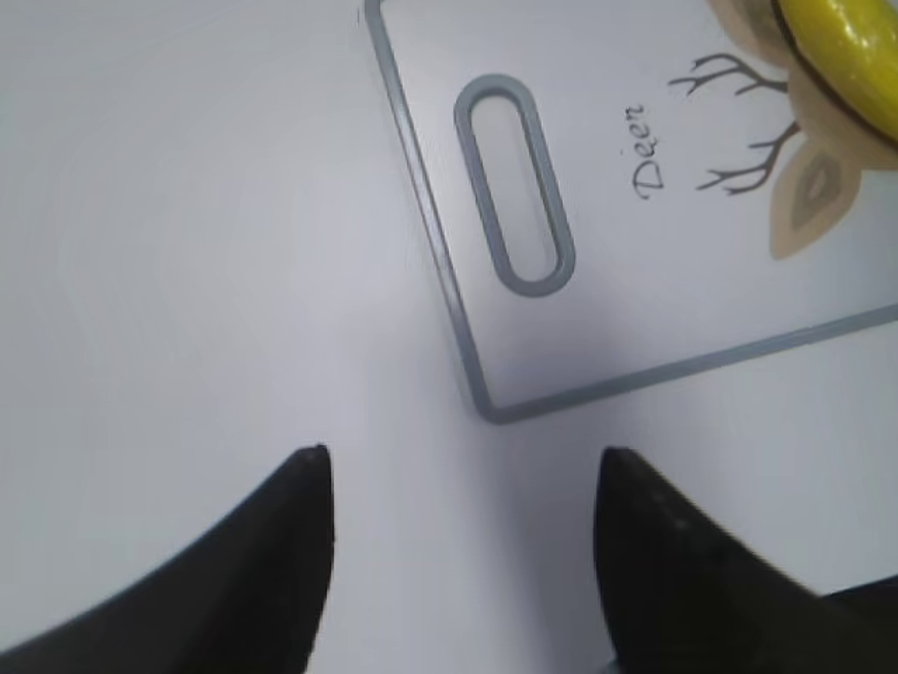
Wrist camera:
<question>Is the gripper more to the left than the grey-rimmed board at (867,319) is? (Y/N)</question>
<answer>Y</answer>
<question>In the direction the gripper is pointing, how far off is the grey-rimmed board at (867,319) (centimeters)?</question>
<answer>21.7 cm</answer>
